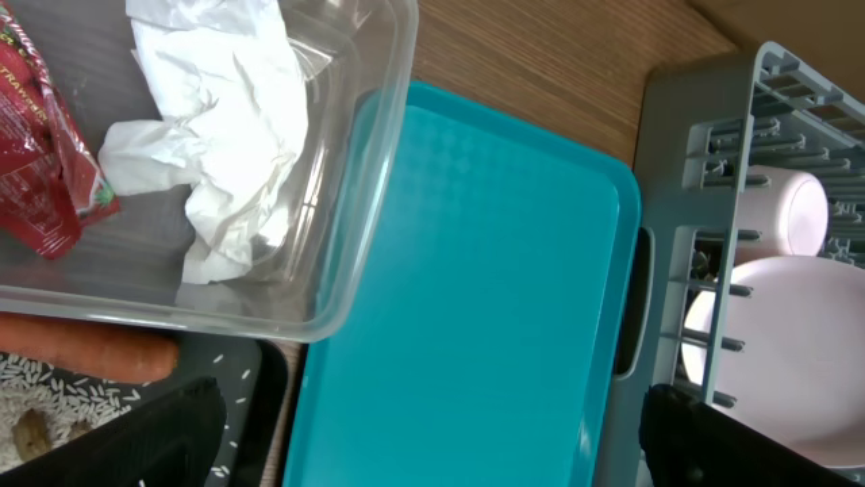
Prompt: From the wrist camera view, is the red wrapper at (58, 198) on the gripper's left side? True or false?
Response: true

